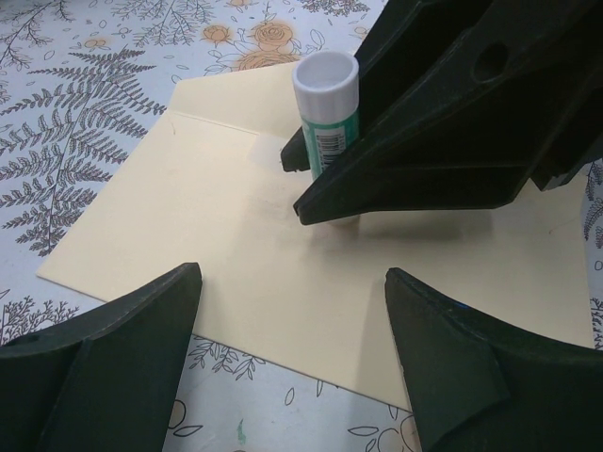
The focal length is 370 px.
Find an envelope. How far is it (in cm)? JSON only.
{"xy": [203, 195], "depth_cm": 17.8}
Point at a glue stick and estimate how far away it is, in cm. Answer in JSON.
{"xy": [325, 77], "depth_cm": 11.1}
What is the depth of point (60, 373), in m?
0.06
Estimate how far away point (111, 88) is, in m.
0.22
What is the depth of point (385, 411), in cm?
12.8
